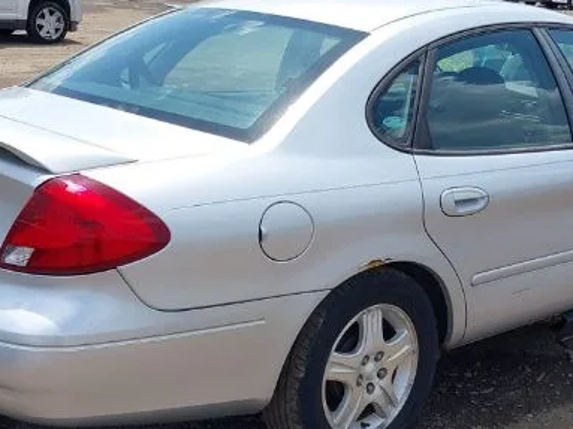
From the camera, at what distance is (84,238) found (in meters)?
2.97

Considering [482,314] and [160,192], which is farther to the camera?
[482,314]

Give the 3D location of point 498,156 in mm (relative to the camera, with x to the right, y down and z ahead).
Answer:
(794, -219, 3974)

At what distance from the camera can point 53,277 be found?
3.00 m

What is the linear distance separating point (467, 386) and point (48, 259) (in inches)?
82.8

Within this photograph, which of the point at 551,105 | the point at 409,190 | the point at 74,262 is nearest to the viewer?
the point at 74,262

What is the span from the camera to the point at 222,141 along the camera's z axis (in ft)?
11.0

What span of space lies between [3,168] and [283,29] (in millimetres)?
1324

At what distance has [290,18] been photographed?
406 cm

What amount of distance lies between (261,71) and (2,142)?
1.03 metres

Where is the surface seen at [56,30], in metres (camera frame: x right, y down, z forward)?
(-3.71, -2.96, 17.06)

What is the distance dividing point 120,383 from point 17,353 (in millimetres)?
302

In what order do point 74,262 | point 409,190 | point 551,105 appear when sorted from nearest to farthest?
point 74,262 < point 409,190 < point 551,105

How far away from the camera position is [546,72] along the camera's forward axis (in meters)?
4.38

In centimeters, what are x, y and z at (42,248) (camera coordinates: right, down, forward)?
(-69, 10, 301)

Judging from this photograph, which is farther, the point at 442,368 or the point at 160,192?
the point at 442,368

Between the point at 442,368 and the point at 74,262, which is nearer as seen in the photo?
the point at 74,262

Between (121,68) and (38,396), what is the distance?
5.15 ft

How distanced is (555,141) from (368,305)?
1262 mm

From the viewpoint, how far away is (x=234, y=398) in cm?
326

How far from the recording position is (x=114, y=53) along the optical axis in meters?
4.29

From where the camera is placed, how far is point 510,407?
425 cm

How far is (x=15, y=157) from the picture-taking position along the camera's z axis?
3.14 metres
